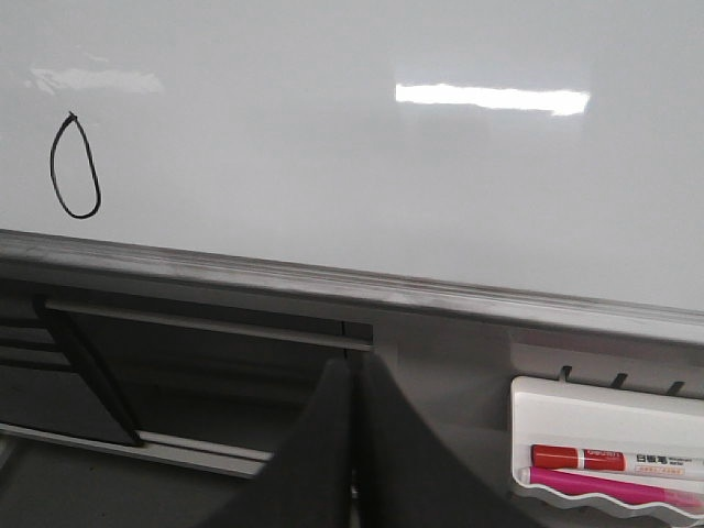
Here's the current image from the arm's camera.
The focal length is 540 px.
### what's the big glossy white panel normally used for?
It's normally used for writing and drawing with dry-erase markers.

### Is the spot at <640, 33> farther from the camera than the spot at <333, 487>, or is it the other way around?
spot at <640, 33>

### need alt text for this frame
Whiteboard surface with a black loop at left and a white tray of markers at lower right.

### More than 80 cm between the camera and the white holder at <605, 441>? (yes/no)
no

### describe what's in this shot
A glossy whiteboard surface with a thin black loop on it, and below its edge a white tray holding a red marker and a pink pen-like item, with a blurry dark gripper at the bottom.

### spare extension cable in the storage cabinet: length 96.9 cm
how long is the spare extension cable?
96.9 cm

